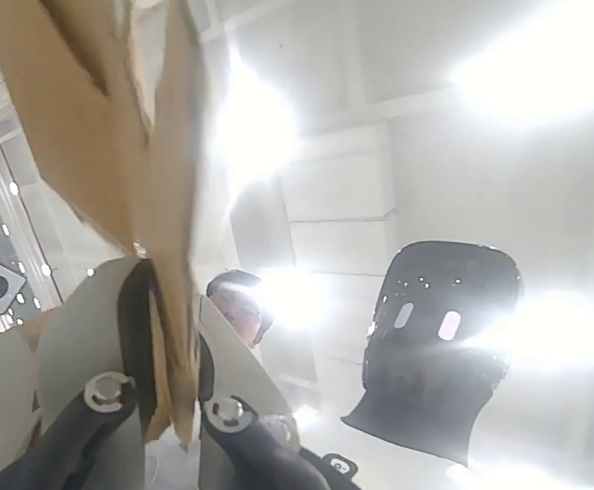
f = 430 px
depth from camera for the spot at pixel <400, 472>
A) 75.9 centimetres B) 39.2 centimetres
B)

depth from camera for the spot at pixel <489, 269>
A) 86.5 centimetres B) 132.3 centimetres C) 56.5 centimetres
C)

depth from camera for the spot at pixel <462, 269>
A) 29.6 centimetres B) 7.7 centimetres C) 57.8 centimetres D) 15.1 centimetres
C)

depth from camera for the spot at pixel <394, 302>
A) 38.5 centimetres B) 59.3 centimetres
B)

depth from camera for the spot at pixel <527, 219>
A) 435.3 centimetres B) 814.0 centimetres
A)

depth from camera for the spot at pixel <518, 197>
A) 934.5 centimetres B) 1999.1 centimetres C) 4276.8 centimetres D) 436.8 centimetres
D)

